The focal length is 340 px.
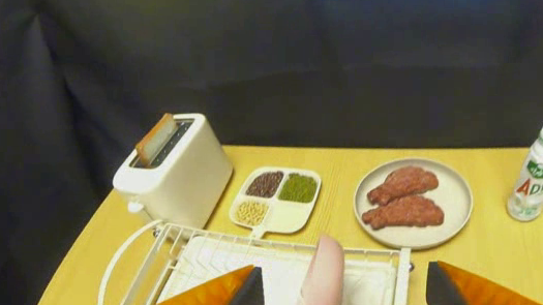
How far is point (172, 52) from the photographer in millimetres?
725

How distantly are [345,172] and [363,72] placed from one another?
229 mm

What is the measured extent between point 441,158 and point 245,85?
450 mm

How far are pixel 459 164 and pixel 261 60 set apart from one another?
0.466 m

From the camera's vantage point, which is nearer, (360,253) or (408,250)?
(408,250)

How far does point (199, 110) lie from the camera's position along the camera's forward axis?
820mm

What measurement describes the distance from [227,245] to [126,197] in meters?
0.198

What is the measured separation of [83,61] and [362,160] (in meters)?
0.833

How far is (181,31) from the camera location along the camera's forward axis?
67.9cm

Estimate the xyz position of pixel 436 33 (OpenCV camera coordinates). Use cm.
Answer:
(27.5, -23.5, 49.6)

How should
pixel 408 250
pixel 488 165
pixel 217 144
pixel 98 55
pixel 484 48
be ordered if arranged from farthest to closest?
1. pixel 98 55
2. pixel 217 144
3. pixel 488 165
4. pixel 484 48
5. pixel 408 250

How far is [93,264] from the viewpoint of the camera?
2.008ft

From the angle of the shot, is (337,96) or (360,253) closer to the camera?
(360,253)

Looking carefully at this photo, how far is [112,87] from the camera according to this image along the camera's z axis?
0.883 m

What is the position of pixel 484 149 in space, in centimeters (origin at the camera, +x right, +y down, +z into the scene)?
(43.8, -0.3, 60.5)

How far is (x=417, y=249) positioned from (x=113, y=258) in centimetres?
56.2

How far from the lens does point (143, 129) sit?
0.956 m

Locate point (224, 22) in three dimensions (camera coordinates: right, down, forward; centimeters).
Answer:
(-10.4, -29.3, 63.0)

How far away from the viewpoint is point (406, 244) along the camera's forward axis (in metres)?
0.468

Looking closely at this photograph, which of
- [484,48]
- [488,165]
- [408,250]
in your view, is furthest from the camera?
[488,165]

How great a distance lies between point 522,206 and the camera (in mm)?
411

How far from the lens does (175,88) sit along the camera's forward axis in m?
0.798
